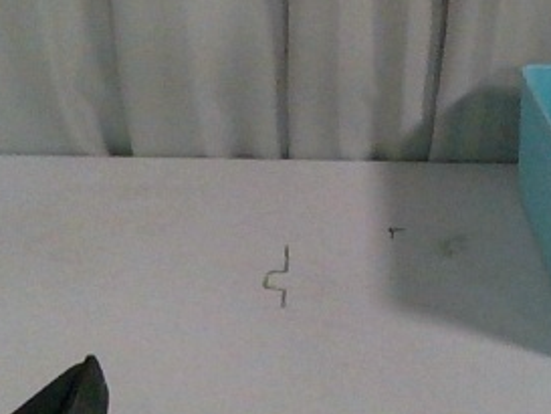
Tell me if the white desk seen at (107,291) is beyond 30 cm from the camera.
Yes.
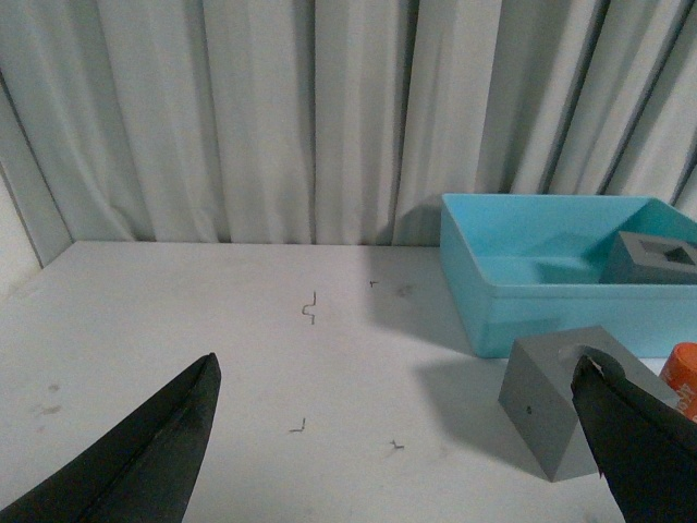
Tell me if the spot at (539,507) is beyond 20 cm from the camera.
Yes.
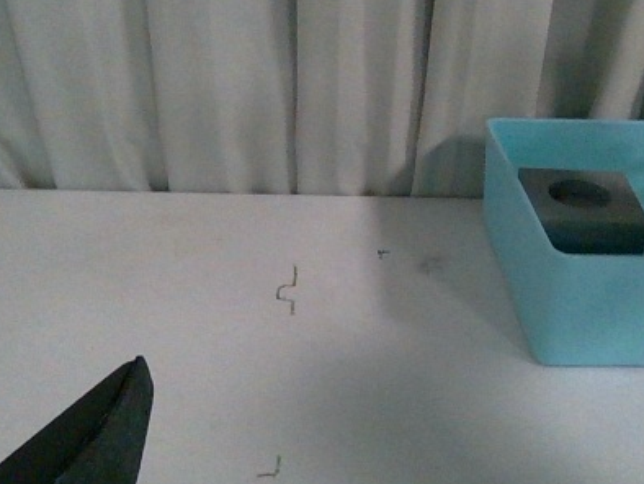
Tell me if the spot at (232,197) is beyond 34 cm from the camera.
Yes.
